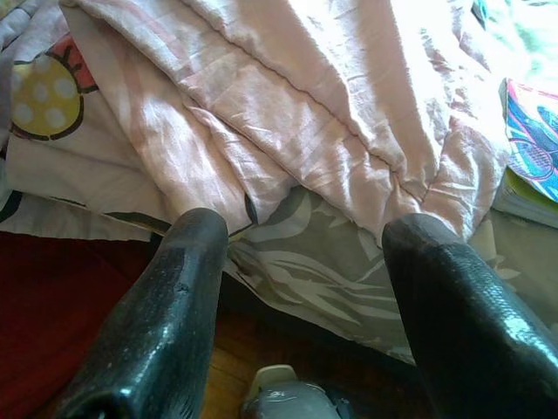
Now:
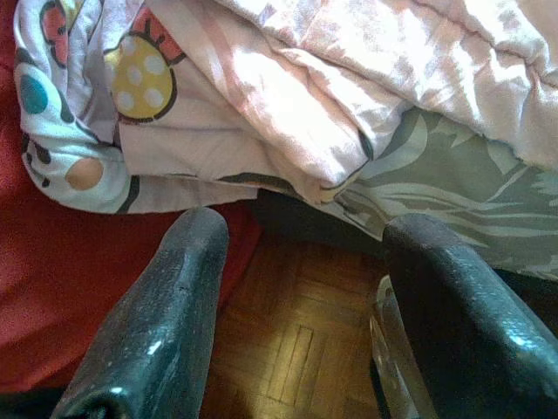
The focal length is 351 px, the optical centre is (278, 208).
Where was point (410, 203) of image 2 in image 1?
[294, 272]
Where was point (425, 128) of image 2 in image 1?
[309, 206]
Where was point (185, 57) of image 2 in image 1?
[97, 89]
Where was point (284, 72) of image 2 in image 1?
[189, 126]
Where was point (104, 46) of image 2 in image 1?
[17, 57]
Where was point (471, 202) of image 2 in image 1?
[344, 280]
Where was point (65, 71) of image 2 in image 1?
out of view
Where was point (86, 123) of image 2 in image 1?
out of view
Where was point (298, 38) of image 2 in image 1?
[209, 101]
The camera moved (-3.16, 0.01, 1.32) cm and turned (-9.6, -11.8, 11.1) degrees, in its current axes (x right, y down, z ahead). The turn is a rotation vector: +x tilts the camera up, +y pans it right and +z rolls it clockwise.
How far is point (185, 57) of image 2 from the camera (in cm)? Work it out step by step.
Same point in image 1: (97, 89)
Lens distortion: small
Without the rotation = (97, 89) rotated by (9.6, 11.8, -11.1) degrees = (149, 64)
Parallax in x = 149 - 185 = -36 px
Pixels from centre = 149 - 278 = -129 px
Depth = (focal length * move right - pixels from centre * move ahead) / parallax = (351 * (-3.16) - (-129) * 1.32) / (-36) = (-1109.16 - (-170.28)) / (-36) = -938.88 / (-36) = 26.1 cm
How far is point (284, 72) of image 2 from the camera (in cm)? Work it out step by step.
Same point in image 1: (189, 126)
Lens distortion: small
Without the rotation = (189, 126) rotated by (9.6, 11.8, -11.1) degrees = (240, 78)
Parallax in x = 240 - 284 = -44 px
Pixels from centre = 240 - 278 = -38 px
Depth = (focal length * move right - pixels from centre * move ahead) / parallax = (351 * (-3.16) - (-38) * 1.32) / (-44) = (-1109.16 - (-50.16)) / (-44) = -1059 / (-44) = 24.1 cm
